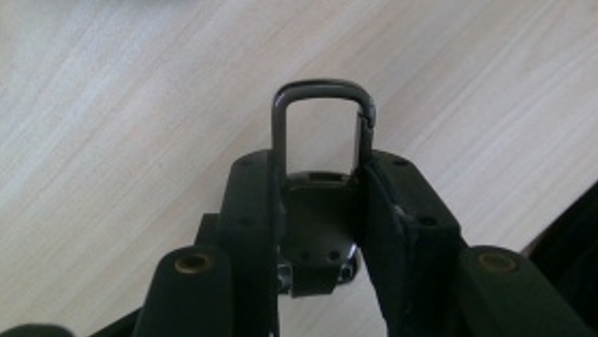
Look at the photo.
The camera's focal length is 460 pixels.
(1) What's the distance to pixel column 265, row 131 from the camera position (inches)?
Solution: Looks like 8.1 in.
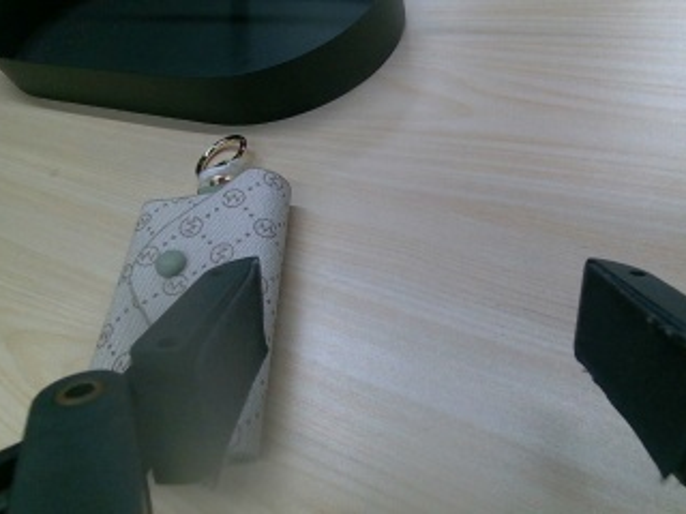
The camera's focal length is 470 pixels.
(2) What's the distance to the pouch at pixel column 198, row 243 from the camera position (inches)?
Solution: Looks like 6.7 in.
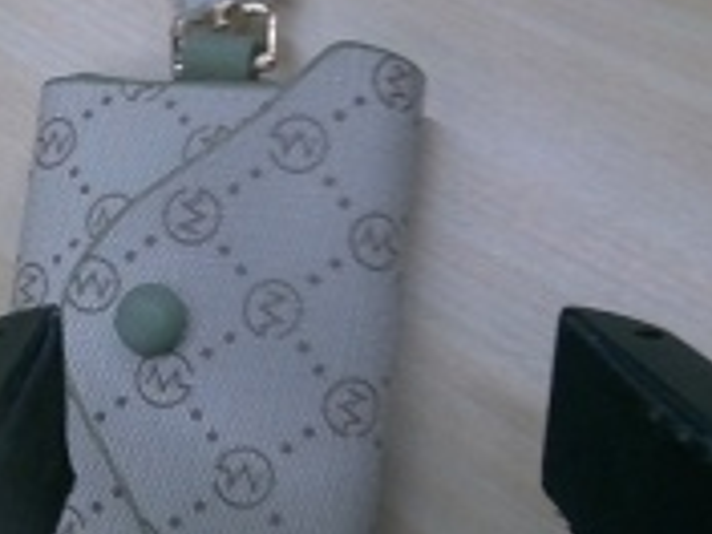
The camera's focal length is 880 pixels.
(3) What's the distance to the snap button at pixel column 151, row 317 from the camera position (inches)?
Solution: Looks like 4.8 in.
